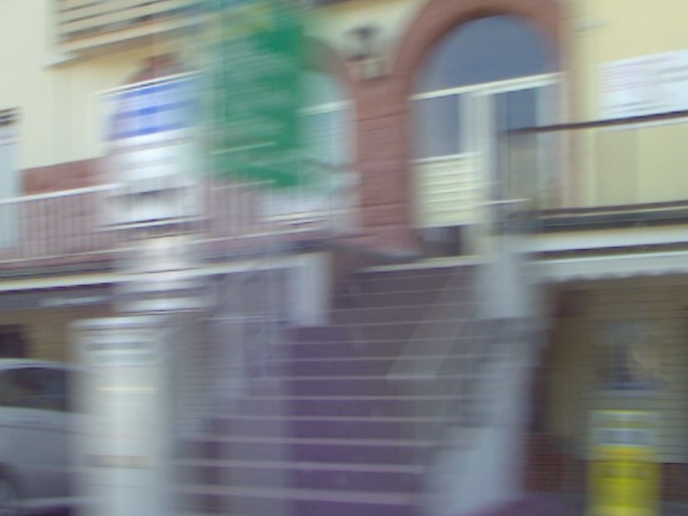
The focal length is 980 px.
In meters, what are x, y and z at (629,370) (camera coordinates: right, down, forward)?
(2.84, 1.09, 9.94)

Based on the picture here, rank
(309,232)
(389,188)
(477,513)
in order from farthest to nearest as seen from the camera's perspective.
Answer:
(389,188) → (309,232) → (477,513)

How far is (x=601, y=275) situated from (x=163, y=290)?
18.3ft

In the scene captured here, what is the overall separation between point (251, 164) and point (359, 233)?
28.7 feet

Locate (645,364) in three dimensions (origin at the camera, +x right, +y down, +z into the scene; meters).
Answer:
(3.52, 1.21, 11.69)

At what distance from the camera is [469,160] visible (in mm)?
13131

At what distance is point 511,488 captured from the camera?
9383mm

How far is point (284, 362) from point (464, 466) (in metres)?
2.40

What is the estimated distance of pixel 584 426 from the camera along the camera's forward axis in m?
11.9

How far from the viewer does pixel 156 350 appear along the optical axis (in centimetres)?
1550

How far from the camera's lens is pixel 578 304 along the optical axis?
1204 cm

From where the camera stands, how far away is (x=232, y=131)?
457 centimetres

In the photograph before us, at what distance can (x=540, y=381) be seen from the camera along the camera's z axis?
40.9 ft

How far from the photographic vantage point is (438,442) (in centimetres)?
764

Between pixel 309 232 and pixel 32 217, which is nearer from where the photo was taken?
pixel 309 232

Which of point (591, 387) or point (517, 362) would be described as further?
point (591, 387)

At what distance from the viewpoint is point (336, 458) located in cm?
819

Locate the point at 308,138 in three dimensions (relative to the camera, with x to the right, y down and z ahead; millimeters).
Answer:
(-195, -588, 5165)

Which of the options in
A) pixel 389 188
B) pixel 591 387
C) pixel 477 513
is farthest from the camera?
pixel 389 188

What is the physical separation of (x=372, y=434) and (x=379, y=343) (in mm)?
1517

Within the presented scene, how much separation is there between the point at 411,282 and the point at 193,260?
5.93 metres

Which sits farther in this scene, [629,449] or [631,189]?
[631,189]

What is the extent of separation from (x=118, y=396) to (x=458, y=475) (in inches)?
150
